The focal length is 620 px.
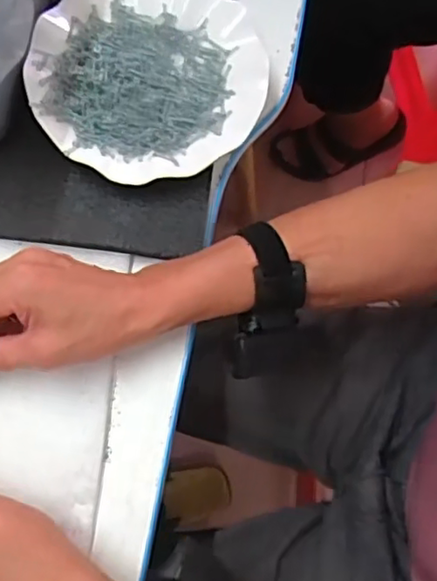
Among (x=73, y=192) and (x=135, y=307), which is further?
(x=73, y=192)

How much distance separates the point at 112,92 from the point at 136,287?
0.160 m

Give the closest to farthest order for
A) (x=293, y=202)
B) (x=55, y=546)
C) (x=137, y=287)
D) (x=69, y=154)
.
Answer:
(x=55, y=546) → (x=137, y=287) → (x=69, y=154) → (x=293, y=202)

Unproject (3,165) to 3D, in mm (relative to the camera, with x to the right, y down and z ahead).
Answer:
(-165, -97, 470)

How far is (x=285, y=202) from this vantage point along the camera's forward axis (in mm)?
1163

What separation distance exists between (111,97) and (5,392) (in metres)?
0.233

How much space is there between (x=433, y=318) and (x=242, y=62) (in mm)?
274

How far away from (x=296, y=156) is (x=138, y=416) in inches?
33.20

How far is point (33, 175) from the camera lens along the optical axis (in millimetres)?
472

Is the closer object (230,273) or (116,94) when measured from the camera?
(230,273)

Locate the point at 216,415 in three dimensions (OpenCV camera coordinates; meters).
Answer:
(-0.002, 0.119, 0.595)

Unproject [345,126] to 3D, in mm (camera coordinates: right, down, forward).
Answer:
(225, -290, 1107)

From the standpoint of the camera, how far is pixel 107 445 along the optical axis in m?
0.443

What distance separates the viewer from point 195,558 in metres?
0.401

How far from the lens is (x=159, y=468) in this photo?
44.5cm

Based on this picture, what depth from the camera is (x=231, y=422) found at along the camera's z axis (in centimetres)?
60.1

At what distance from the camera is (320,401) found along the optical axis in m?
0.566

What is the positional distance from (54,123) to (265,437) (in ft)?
1.142

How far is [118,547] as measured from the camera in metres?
0.428

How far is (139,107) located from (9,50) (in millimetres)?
110

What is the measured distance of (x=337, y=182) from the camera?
3.916ft

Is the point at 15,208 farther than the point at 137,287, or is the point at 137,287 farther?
the point at 15,208

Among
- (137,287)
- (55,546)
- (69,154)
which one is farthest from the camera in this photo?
(69,154)
